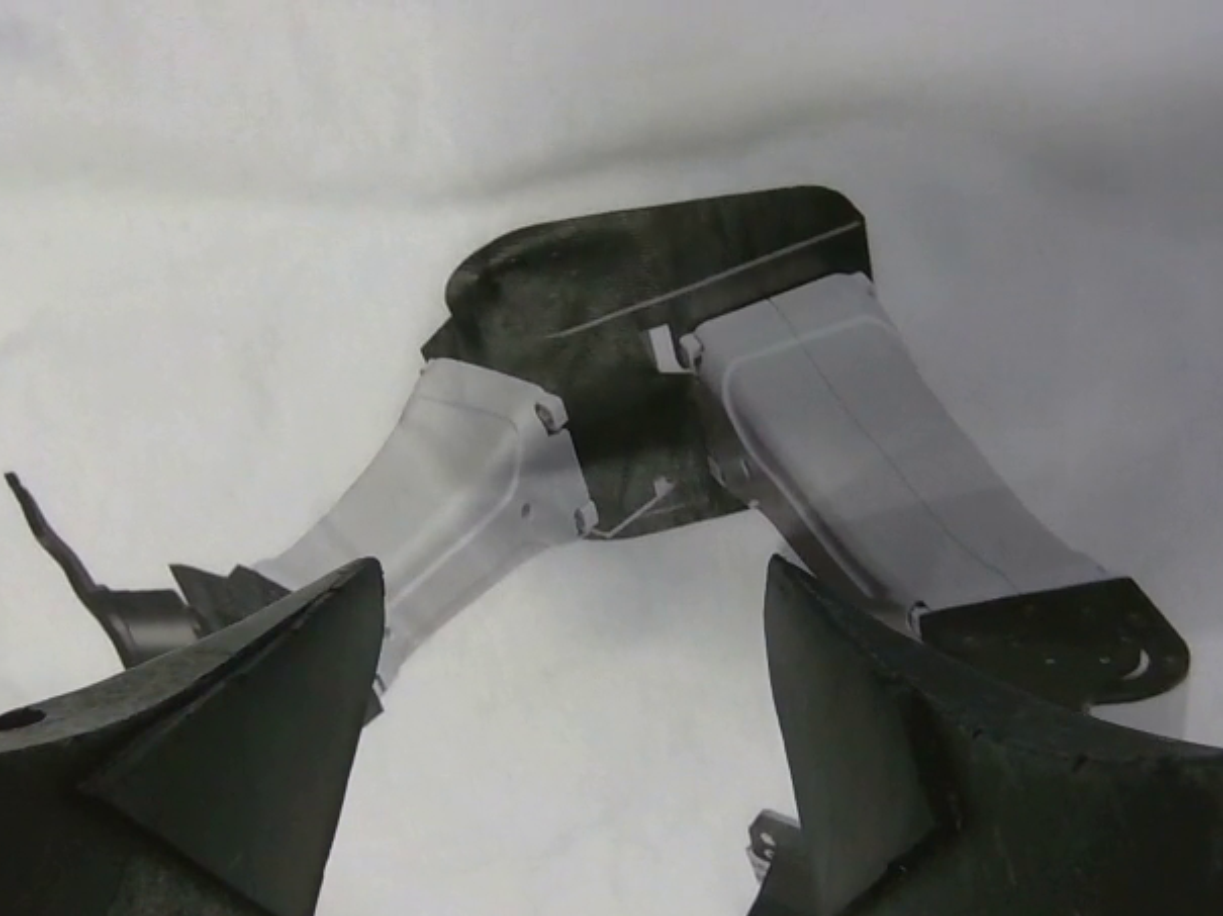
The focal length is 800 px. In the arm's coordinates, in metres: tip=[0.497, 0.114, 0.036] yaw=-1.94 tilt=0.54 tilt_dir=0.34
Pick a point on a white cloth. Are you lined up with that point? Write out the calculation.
White cloth: at (211, 207)
Spot straight below the gripper: (603, 535)
Error right in the image ≈ -0.085 m
Error up in the image ≈ 0.062 m
Image right, in the arm's axes = (cos(yaw), sin(yaw)) = (cos(-1.94), sin(-1.94)) = (-0.361, -0.933)
Image up, in the arm's axes = (-sin(yaw), cos(yaw)) = (0.933, -0.361)
Move = error right × image right + error up × image up = -0.085 × (-0.361, -0.933) + 0.062 × (0.933, -0.361) = (0.089, 0.057) m
New position = tip + move = (0.497, 0.114) + (0.089, 0.057) = (0.586, 0.171) m
Length of the move = √(0.089² + 0.057²) = 0.106 m
Lined up (within 0.02 m)? 0.106 ≥ 0.02, so no
